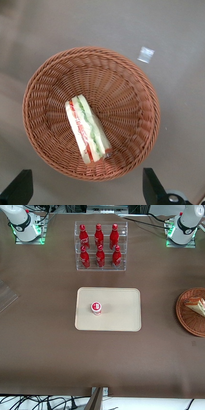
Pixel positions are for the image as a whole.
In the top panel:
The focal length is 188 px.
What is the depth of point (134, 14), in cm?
39.9
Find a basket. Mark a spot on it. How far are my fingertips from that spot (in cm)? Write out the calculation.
Where the fingertips would meet: at (86, 162), depth ≈ 16.3 cm
Basket: at (41, 80), depth ≈ 40.1 cm
Forward = object depth − fingertip depth = 40.1 − 16.3 = 23.8 cm
Right of the fingertips ≈ -11.4 cm
Down from the fingertips ≈ -9.9 cm
Total distance = √(forward² + right² + down²) = √(23.8² + (-11.4)² + (-9.9)²) = 28.2 cm
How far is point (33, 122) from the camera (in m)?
0.425
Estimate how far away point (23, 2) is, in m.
0.417
